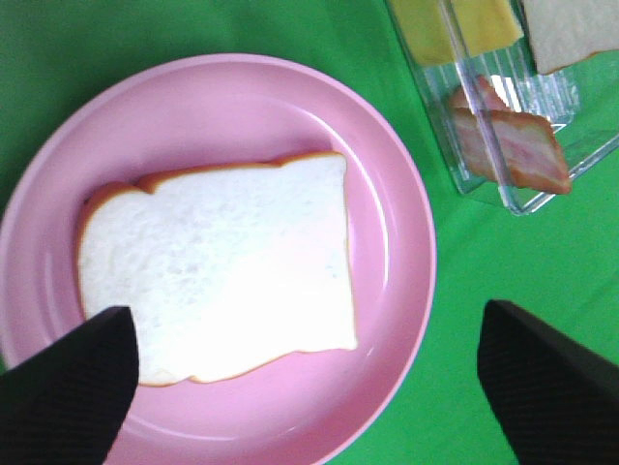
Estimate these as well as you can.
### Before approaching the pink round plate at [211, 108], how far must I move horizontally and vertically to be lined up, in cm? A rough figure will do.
Shift 4 centimeters left and 4 centimeters up.

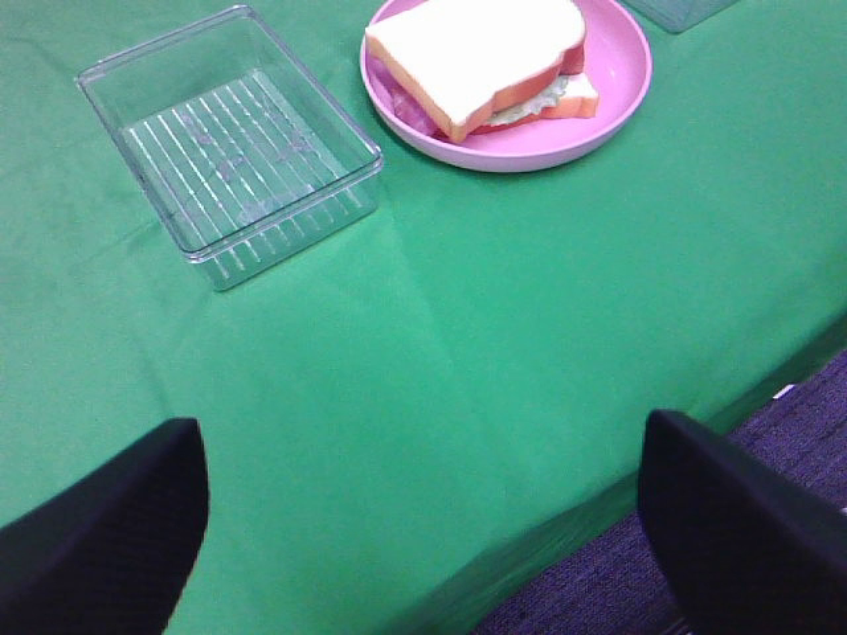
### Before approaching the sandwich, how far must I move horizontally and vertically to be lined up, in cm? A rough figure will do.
Shift 4 centimeters right and 5 centimeters up.

